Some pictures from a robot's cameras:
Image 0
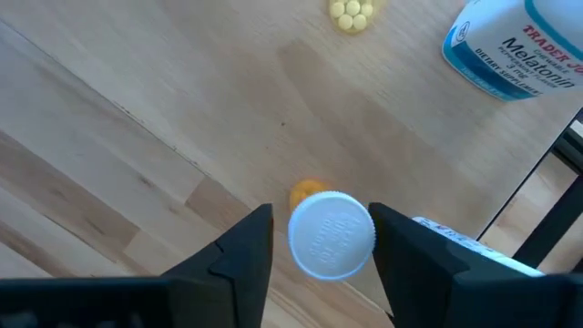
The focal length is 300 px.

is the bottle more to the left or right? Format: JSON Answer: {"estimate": "right"}
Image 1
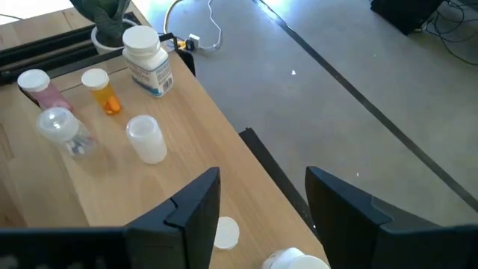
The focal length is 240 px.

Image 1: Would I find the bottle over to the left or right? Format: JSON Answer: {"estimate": "left"}
